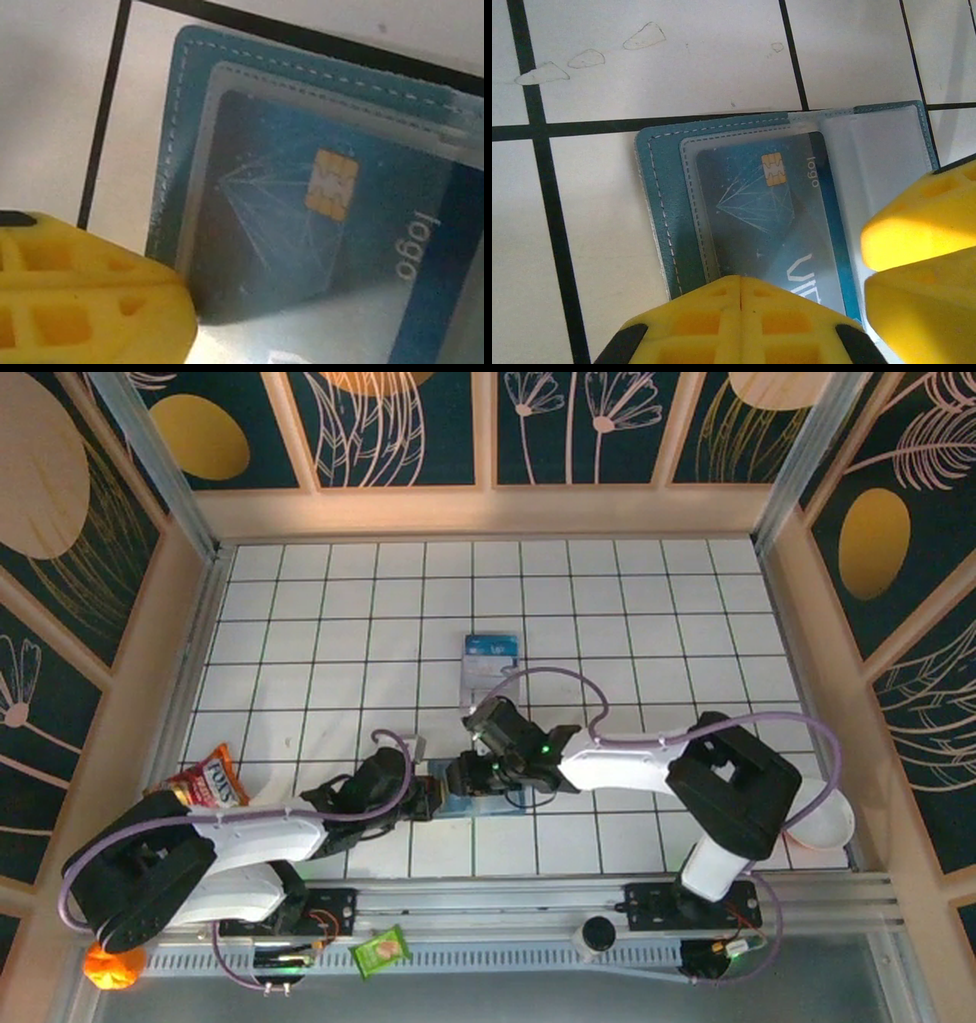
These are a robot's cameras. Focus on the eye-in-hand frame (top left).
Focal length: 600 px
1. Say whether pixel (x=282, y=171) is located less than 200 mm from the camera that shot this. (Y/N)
Y
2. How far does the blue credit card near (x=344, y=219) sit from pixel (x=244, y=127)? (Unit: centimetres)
Just about 2.7 cm.
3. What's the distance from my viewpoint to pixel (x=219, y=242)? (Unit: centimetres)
12.2 cm or so.
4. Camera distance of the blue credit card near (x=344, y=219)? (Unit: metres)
0.105 m or so.
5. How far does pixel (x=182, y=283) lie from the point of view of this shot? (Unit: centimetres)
Roughly 12.4 cm from the viewpoint.
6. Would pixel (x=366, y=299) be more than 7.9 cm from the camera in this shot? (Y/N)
Y
